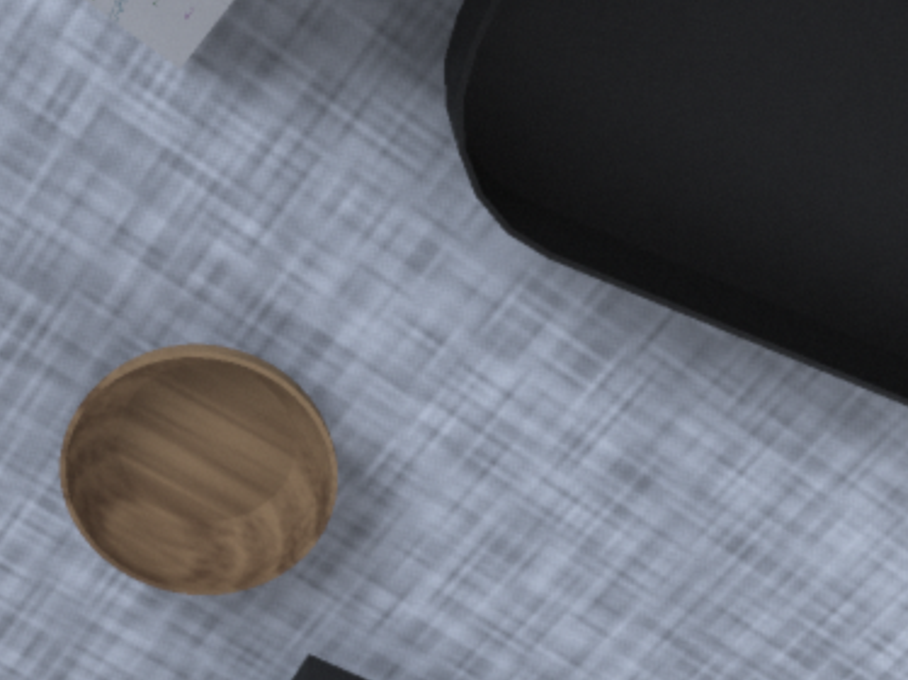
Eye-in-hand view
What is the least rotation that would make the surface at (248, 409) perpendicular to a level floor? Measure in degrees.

90°

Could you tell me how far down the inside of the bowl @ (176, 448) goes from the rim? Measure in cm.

2.1 cm

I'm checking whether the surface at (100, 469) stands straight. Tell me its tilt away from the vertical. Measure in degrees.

42°

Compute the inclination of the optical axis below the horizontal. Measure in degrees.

66°

